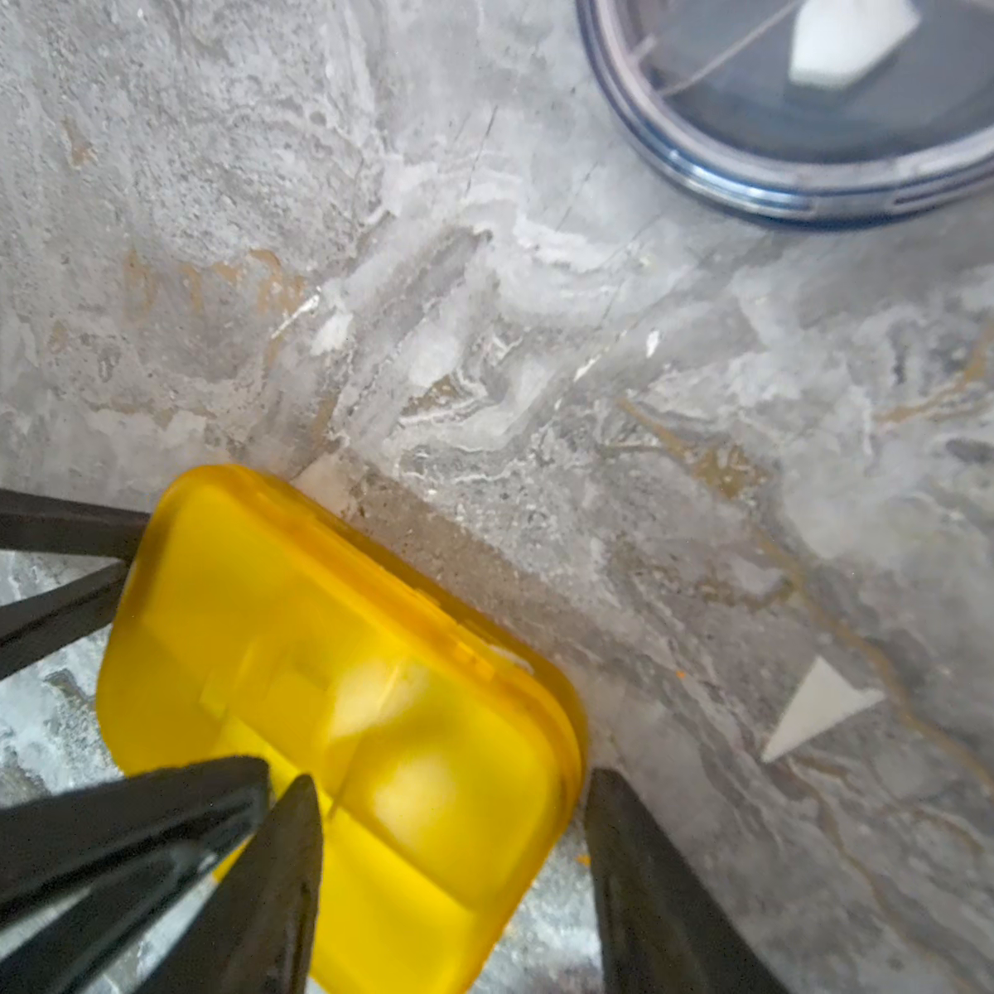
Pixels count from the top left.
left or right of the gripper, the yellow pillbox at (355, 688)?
Easy: left.
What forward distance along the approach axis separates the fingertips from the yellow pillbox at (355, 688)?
1.3cm from the fingertips.
